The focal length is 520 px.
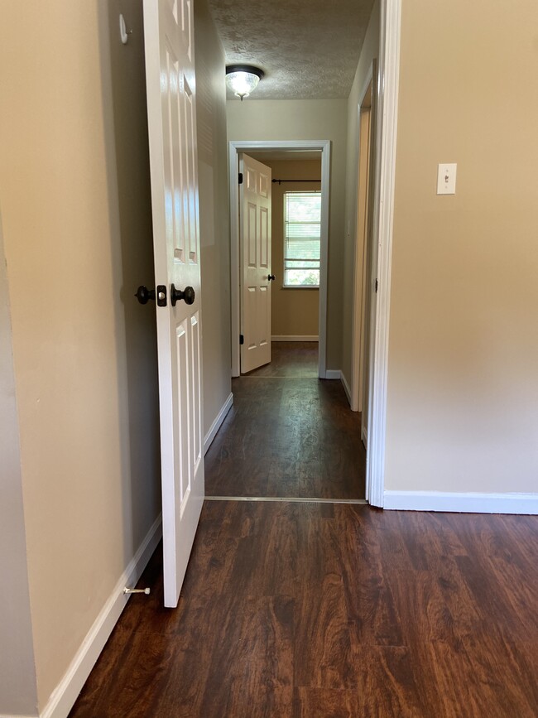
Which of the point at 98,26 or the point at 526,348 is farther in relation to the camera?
the point at 526,348

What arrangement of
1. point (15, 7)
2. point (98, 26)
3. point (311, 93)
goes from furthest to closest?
point (311, 93), point (98, 26), point (15, 7)

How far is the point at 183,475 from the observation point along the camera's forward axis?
5.59 ft

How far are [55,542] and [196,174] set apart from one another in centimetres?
146

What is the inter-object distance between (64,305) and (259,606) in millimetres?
1067

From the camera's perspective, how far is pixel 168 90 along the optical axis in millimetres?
1453

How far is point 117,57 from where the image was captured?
149 centimetres

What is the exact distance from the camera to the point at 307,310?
6918mm

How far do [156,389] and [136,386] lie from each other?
0.84ft

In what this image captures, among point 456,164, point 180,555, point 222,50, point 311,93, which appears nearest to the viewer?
point 180,555

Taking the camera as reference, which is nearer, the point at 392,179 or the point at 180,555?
the point at 180,555

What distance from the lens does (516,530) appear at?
6.75ft

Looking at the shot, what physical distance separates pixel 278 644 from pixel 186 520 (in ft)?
1.68

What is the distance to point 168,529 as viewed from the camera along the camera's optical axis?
1.51 meters

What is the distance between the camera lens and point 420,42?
1.96m

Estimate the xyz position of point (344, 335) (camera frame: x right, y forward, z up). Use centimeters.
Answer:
(65, 447, 20)

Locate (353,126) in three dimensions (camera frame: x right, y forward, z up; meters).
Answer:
(0.64, 3.94, 1.77)

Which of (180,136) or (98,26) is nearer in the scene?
(98,26)

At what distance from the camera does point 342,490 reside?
2404mm

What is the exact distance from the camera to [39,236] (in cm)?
105

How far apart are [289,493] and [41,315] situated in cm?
159

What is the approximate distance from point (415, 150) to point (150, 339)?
4.14 ft

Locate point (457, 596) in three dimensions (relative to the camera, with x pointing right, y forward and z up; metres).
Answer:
(0.60, 1.64, -0.75)
